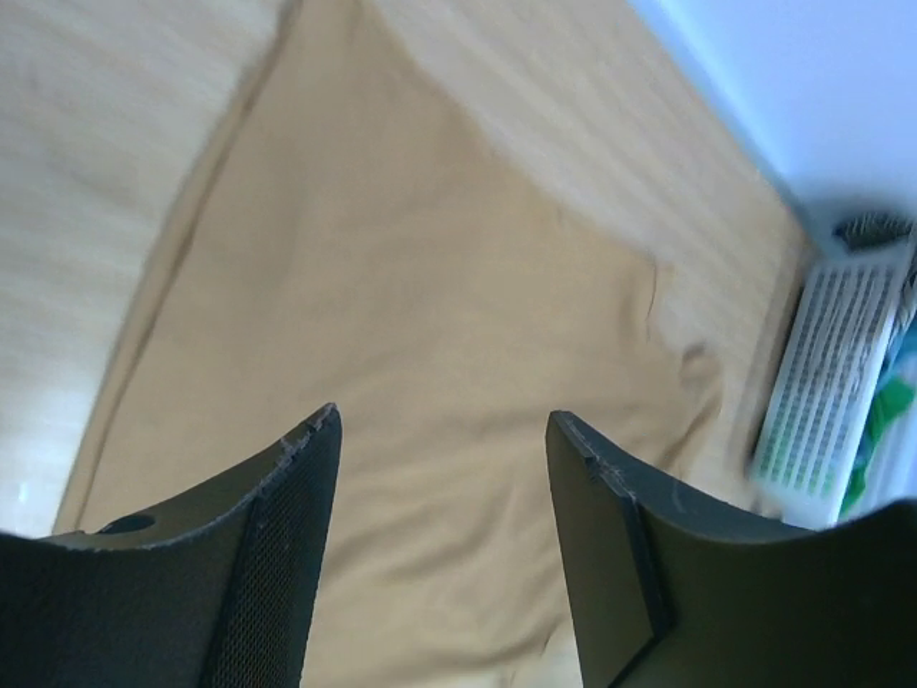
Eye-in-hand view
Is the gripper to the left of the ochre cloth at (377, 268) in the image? no
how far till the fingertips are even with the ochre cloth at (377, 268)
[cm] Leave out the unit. 15
